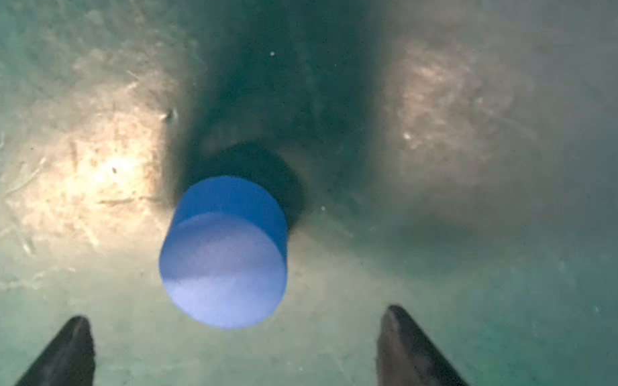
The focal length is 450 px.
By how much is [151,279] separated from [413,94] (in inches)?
3.29

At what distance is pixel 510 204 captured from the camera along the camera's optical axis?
120mm

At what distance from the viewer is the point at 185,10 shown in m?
0.09

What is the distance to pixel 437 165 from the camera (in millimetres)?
114

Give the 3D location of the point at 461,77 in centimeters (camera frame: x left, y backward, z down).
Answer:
(-3.3, -10.4, -2.4)

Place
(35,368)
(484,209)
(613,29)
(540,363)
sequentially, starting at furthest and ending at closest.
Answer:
(540,363) > (484,209) > (613,29) > (35,368)

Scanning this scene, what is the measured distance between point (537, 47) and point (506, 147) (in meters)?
0.02

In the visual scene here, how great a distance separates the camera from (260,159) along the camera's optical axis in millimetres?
112

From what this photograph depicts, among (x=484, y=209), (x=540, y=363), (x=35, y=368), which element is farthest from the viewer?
(x=540, y=363)

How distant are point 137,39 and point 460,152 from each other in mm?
79

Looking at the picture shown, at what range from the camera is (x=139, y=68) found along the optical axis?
98 millimetres

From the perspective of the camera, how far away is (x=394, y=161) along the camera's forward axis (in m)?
0.11

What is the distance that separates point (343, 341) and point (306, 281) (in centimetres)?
2.1

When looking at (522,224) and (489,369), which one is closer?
(522,224)

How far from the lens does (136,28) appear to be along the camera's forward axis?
9.4cm

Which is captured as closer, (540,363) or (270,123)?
(270,123)

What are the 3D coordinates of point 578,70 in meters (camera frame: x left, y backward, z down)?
(-0.056, -0.104, -0.025)

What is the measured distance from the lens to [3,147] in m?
0.11

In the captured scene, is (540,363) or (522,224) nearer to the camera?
(522,224)

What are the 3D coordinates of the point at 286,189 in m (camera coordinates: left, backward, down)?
(0.006, -0.116, -0.001)

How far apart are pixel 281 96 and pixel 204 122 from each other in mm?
19

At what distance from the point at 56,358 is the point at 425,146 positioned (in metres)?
0.09

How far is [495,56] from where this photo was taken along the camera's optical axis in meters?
0.10
